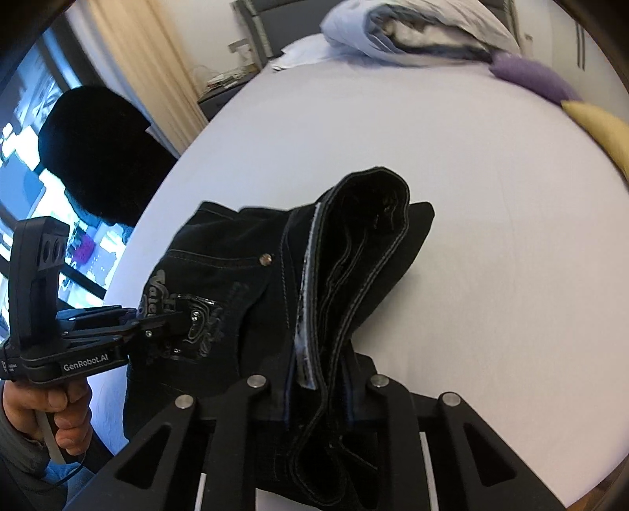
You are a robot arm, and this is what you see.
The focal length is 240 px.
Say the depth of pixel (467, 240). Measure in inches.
7.8 in

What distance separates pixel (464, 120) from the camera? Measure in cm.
30.4 cm

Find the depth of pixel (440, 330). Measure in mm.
167 mm

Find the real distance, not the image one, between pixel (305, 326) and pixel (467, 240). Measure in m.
0.190 m

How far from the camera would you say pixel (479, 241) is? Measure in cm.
19.3 cm

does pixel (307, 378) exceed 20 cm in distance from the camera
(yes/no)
no

